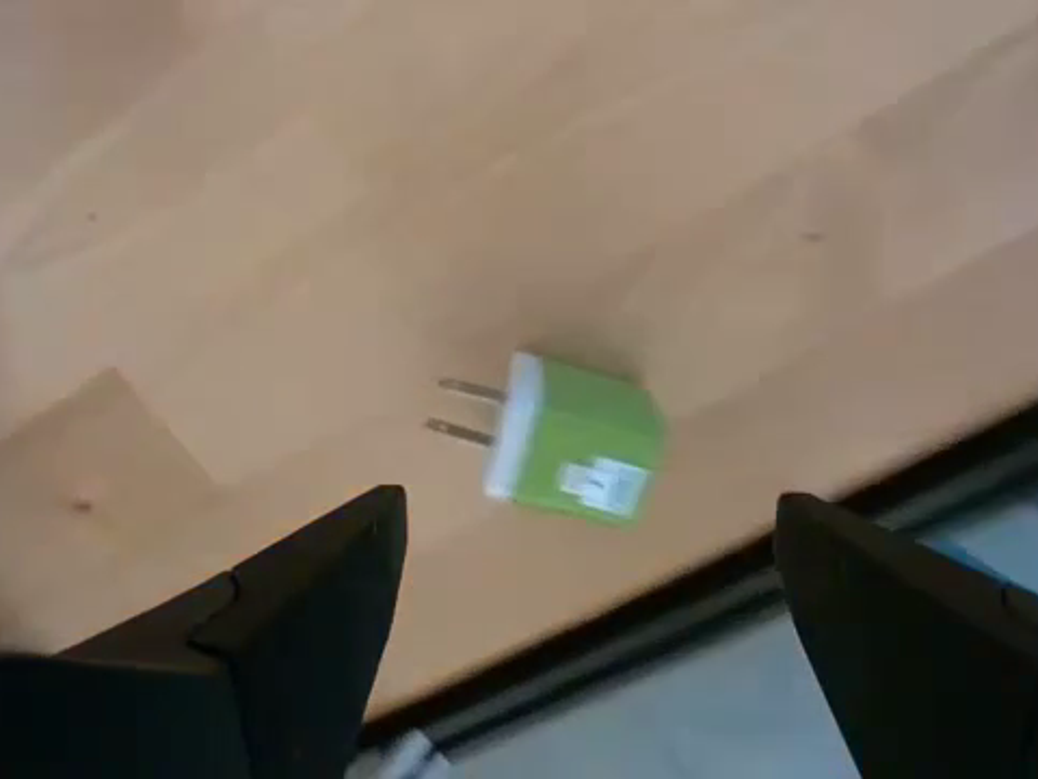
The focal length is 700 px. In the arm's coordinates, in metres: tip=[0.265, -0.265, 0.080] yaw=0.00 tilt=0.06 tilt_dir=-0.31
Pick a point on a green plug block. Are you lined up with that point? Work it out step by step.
Green plug block: pixel (569, 442)
Spot straight below the gripper: (548, 371)
Offset right in the picture ≈ 0.004 m
Offset up in the picture ≈ -0.013 m
Picture right, in the arm's axes = (cos(yaw), sin(yaw)) = (cos(0.00), sin(0.00)) = (1.000, 0.000)
Picture up, in the arm's axes = (-sin(yaw), cos(yaw)) = (0.000, 1.000)
Move = offset right * picture right + offset up * picture up = 0.004 * (1.000, 0.000) + (-0.013) * (0.000, 1.000) = (0.004, -0.013) m
Goal = tip + move = (0.265, -0.265) + (0.004, -0.013) = (0.269, -0.278) m
Distance to move = sqrt(0.004^2 + (-0.013)^2) = 0.014 m
Lined up (within 0.02 m)? 0.014 < 0.02, so yes
